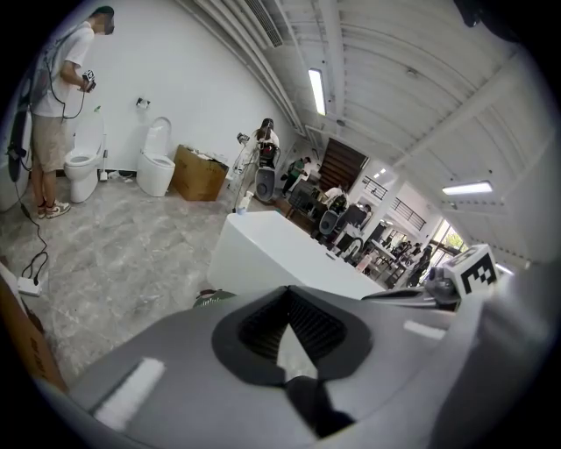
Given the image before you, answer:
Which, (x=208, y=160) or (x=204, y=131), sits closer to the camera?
(x=208, y=160)

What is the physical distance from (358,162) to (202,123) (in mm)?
4028

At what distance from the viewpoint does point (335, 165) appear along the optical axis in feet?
13.529

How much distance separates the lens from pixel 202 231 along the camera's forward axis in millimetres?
1330

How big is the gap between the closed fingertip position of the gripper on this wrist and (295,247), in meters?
0.794

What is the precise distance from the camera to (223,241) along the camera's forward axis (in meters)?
0.774

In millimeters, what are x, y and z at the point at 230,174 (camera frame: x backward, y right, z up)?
(-2975, -1291, 1208)

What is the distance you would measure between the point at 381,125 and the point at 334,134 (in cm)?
135.6

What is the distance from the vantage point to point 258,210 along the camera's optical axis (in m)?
2.920

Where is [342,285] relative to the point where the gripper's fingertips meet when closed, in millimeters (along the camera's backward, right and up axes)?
(-636, 362, -335)

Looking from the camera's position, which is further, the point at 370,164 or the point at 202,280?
the point at 370,164

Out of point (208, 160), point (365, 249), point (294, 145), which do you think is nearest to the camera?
point (208, 160)

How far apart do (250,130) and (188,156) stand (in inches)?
67.72

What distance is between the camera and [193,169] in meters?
1.531

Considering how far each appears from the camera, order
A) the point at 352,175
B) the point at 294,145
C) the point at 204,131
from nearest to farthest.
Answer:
the point at 204,131, the point at 352,175, the point at 294,145

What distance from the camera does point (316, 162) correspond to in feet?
15.724

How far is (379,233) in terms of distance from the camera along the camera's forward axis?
321.7 cm

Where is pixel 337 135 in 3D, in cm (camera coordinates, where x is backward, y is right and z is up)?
(-300.5, 143.4, 235.8)

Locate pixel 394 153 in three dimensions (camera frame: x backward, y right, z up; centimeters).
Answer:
(-236.3, 261.5, 165.2)

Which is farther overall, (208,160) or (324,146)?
(324,146)

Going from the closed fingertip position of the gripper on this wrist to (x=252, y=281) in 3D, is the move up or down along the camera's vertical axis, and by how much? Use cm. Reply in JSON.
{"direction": "down", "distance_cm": 27.5}

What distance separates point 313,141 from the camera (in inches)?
163.71

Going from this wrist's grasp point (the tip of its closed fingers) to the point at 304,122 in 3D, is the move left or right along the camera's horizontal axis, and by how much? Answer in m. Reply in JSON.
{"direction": "right", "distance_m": 0.623}

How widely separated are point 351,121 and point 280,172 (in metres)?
3.235

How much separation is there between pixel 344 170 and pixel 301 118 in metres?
2.141

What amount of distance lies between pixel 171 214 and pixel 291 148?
4616mm

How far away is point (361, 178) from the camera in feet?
11.939
